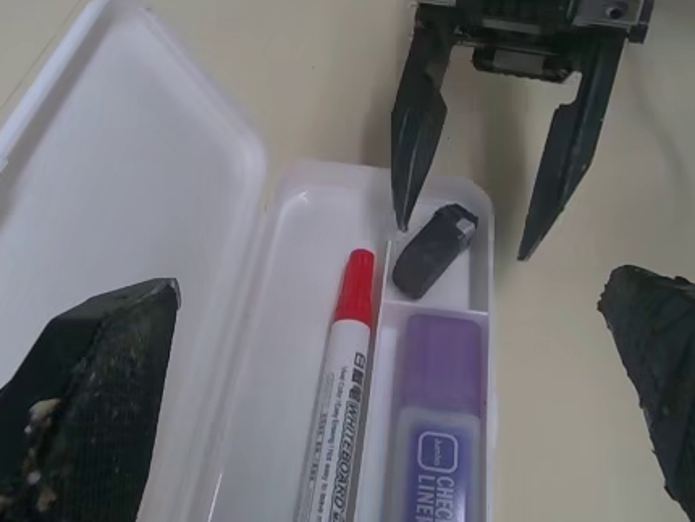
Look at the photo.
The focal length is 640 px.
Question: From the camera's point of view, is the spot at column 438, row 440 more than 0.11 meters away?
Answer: Yes.

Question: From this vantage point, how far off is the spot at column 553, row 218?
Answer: Relative to the camera, the spot at column 553, row 218 sits at a depth of 0.207 meters.

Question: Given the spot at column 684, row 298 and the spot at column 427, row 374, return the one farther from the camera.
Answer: Of the spot at column 684, row 298 and the spot at column 427, row 374, the one farther from the camera is the spot at column 427, row 374.

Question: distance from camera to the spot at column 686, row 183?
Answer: In this image, the depth of the spot at column 686, row 183 is roughly 0.271 meters.

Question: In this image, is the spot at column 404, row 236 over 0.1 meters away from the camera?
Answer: Yes.

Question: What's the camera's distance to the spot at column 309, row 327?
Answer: The z-distance from the camera to the spot at column 309, row 327 is 0.237 meters.

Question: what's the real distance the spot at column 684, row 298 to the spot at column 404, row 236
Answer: The real-world distance between the spot at column 684, row 298 and the spot at column 404, row 236 is approximately 0.174 meters.

